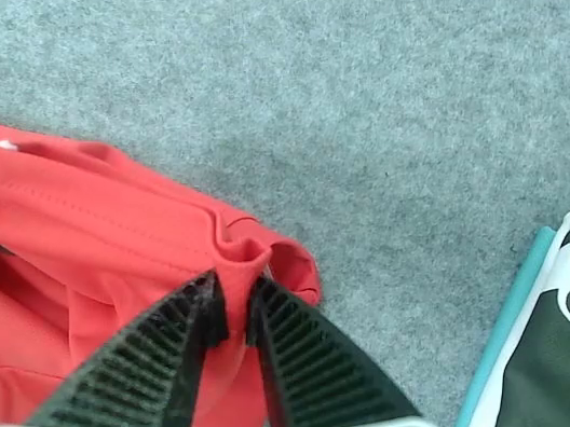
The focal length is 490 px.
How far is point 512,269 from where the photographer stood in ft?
0.77

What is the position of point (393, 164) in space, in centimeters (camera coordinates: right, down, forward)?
(5.1, -2.3, 23.4)

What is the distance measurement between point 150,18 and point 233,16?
39 millimetres

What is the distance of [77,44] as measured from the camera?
0.23 meters

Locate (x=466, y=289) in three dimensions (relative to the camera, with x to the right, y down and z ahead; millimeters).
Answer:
(85, 36, 234)

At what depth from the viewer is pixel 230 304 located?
13.6 cm

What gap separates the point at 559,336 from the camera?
0.625ft

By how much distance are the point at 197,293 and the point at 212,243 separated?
0.070ft

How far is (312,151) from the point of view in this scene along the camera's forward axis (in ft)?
0.76

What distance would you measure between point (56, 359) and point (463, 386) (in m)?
0.18

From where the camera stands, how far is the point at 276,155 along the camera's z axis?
232 millimetres

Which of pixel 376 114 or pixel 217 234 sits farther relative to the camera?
pixel 376 114

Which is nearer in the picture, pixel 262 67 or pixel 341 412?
pixel 341 412

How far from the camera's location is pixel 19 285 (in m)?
0.20

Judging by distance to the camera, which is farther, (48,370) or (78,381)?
(48,370)

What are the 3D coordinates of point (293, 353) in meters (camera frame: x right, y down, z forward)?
(0.002, 0.029, 0.102)

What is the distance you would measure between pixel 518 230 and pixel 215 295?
16.7 cm

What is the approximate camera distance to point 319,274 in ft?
0.76

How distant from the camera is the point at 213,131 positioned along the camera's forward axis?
231mm

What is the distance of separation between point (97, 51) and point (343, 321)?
172mm

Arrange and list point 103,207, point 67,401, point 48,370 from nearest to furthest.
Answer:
point 67,401, point 103,207, point 48,370

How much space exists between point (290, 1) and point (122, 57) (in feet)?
0.27

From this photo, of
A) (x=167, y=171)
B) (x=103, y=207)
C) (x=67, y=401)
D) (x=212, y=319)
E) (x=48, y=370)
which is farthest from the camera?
(x=167, y=171)
